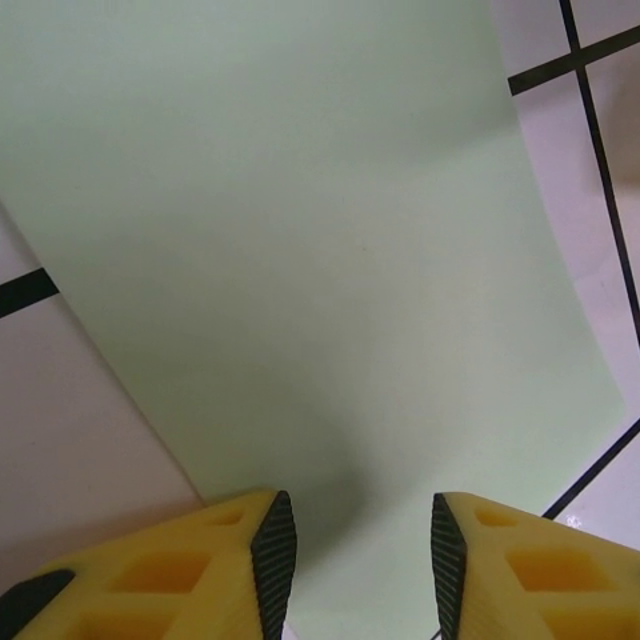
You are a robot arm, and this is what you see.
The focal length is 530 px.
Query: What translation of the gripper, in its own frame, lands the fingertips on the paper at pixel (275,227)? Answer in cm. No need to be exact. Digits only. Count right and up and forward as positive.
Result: -1, +5, +2
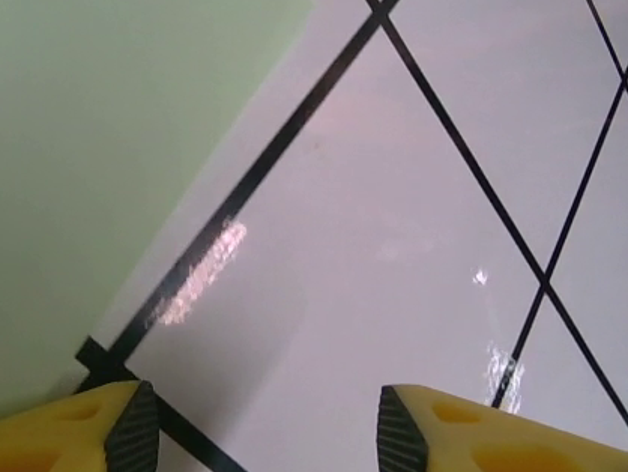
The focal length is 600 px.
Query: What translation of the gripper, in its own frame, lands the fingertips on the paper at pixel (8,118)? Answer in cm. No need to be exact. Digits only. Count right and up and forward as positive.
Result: -4, +4, +2
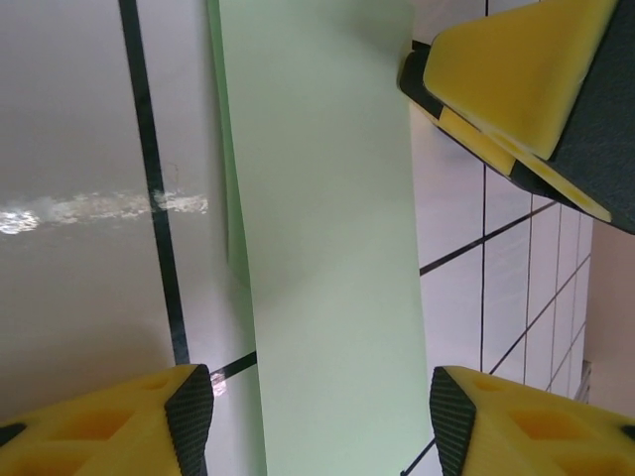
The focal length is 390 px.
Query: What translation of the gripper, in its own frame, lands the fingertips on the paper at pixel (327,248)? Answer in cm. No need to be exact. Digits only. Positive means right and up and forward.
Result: +0, +1, +5
